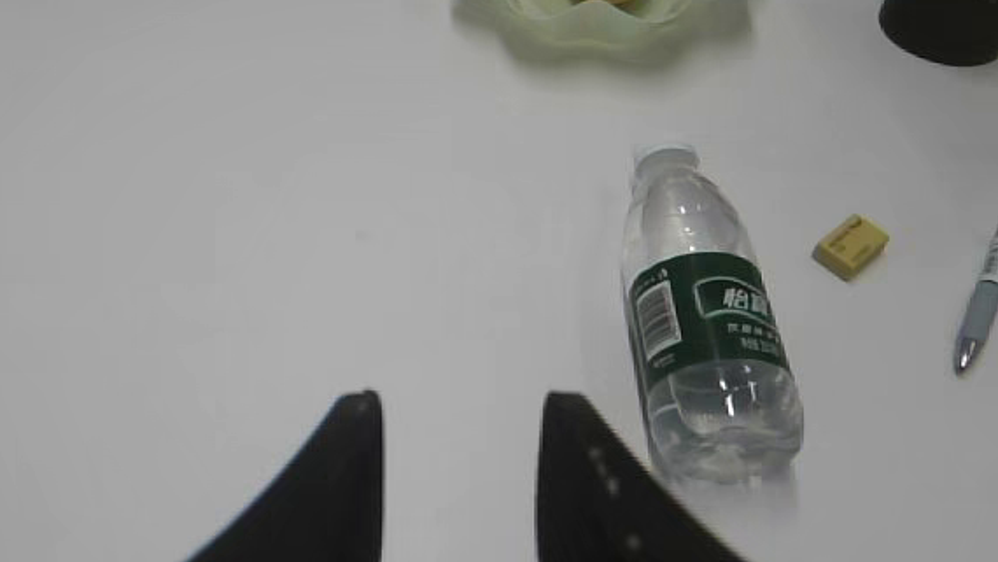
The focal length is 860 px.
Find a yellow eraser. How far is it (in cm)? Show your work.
Location: (846, 251)
Edge pixels: (828, 269), (873, 224)
Size in pixels = sqrt((873 - 828)^2 + (269 - 224)^2) = 64 px
Actual size: about 3.4 cm
Distance = focal length * actual size / size in pixels = 860 * 3.4 / 64 = 45.7 cm
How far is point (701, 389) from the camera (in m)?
0.343
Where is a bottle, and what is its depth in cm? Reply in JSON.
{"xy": [722, 405], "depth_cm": 34.0}
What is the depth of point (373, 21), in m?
0.580
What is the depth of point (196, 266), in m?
0.445
